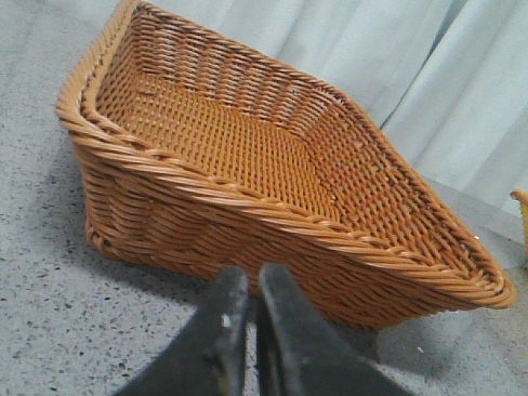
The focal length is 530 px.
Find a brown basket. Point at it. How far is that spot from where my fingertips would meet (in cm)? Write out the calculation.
Where the fingertips would meet: at (249, 328), depth ~ 11.6 cm
Brown basket: at (223, 158), depth ~ 39.4 cm
Forward = object depth - fingertip depth = 39.4 - 11.6 = 27.8 cm
Right of the fingertips ~ -2.1 cm
Down from the fingertips ~ -4.7 cm
Total distance = sqrt(forward**2 + right**2 + down**2) = sqrt(27.8**2 + (-2.1)**2 + (-4.7)**2) = 28.3 cm
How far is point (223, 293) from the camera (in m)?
0.096
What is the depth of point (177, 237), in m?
0.237
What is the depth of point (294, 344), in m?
0.079
